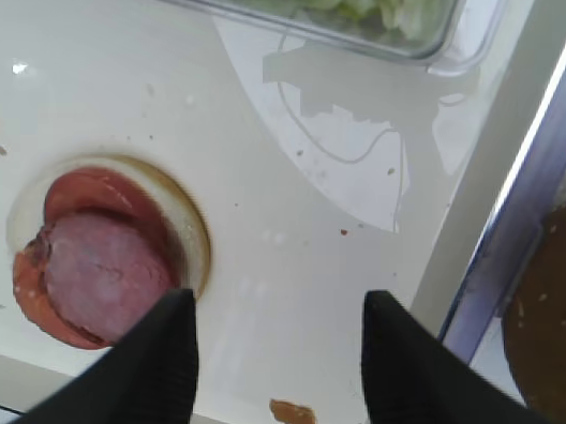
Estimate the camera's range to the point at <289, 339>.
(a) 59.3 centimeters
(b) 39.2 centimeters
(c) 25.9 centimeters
c
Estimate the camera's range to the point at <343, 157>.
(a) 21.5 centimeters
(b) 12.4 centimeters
a
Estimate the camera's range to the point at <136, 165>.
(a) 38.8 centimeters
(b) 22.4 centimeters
b
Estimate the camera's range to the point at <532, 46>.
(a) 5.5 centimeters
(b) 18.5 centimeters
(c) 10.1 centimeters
b
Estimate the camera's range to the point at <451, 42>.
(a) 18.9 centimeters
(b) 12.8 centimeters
a
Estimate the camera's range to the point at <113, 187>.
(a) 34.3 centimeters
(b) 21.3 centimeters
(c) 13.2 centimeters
b
